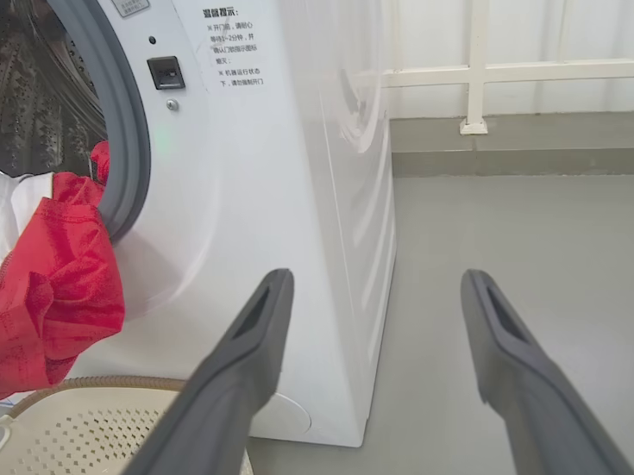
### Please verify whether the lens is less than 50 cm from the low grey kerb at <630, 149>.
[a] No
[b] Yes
[a] No

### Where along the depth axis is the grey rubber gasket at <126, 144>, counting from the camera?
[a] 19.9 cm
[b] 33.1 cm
[b] 33.1 cm

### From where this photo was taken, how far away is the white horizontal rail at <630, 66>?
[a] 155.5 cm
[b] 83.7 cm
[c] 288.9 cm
[b] 83.7 cm

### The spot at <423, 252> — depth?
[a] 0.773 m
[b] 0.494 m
[a] 0.773 m

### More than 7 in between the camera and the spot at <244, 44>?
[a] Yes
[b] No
[a] Yes

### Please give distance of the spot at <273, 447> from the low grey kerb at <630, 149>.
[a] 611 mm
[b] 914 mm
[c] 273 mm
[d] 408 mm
[b] 914 mm

